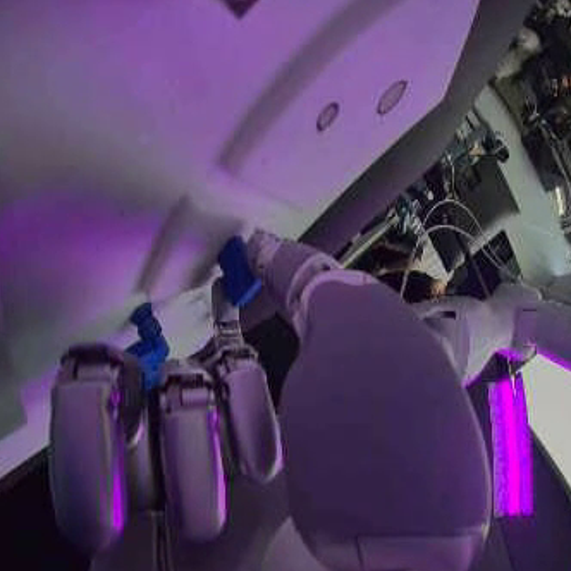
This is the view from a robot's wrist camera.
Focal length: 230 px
**Question:** Tell me the distance from the viewpoint to the surface at column 107, row 306. I need it in centimeters. A rough figure will do.
**Answer:** 9

**Question:** Less than 5 cm from the camera: is that where the surface at column 152, row 257 is? Yes or no?
**Answer:** No.

**Question:** How far off is the surface at column 260, row 95 from whoever took this picture, in centimeters? A rough figure will do.
**Answer:** 7

**Question:** What's nearer the camera in this picture, the surface at column 188, row 95 or the surface at column 382, row 133?
**Answer:** surface at column 188, row 95

**Question:** At what distance from the camera does the surface at column 301, row 181 appear, in centimeters? A rough figure will do.
**Answer:** 13

**Question:** how far between the surface at column 124, row 215 and the surface at column 188, row 95
I need it in centimeters. A rough figure will do.
**Answer:** 4

**Question:** Looking at this photo, what's the depth of the surface at column 124, row 215, in centimeters? A rough figure will do.
**Answer:** 7

